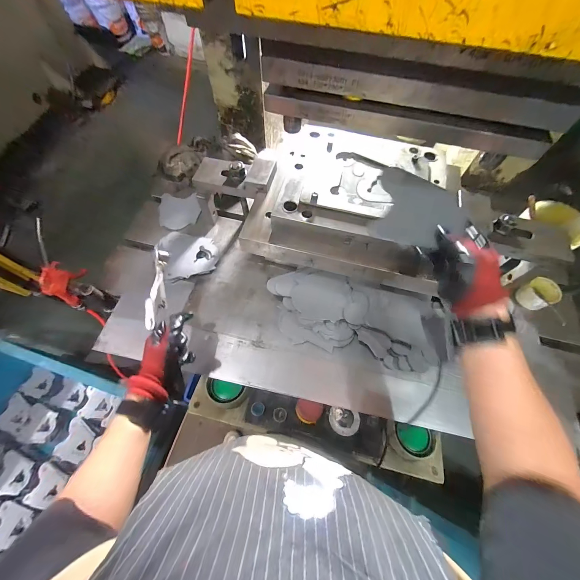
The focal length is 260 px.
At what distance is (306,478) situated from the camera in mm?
261

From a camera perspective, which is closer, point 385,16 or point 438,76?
point 385,16

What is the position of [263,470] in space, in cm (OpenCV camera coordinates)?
(-2.6, 18.1, 26.4)

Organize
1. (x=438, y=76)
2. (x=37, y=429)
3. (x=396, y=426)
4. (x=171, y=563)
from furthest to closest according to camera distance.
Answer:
1. (x=37, y=429)
2. (x=396, y=426)
3. (x=438, y=76)
4. (x=171, y=563)

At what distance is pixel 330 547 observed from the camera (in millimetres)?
204

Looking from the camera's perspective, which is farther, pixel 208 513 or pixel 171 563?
pixel 208 513

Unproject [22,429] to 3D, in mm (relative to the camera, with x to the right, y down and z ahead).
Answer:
(-1177, 613, 1160)

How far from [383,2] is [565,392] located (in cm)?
76.0

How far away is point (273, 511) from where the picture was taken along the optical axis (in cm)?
22.9

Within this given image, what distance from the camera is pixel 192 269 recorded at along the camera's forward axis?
64.6 centimetres

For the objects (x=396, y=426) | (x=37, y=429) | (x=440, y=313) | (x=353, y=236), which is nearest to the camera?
(x=440, y=313)

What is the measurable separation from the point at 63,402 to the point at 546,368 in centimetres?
172.8

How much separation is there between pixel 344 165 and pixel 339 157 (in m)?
0.026

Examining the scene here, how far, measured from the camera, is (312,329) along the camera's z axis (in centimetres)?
55.6

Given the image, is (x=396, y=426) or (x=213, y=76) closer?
(x=396, y=426)

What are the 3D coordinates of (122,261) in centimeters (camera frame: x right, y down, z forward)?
(-41.3, -7.0, 65.2)

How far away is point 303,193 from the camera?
0.508 metres

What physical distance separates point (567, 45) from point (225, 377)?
1.931ft

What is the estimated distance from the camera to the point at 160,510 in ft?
0.721

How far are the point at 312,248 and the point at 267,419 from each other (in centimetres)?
38.9

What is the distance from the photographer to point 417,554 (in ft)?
0.644

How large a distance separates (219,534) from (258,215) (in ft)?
1.603

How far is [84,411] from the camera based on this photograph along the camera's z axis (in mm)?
1189
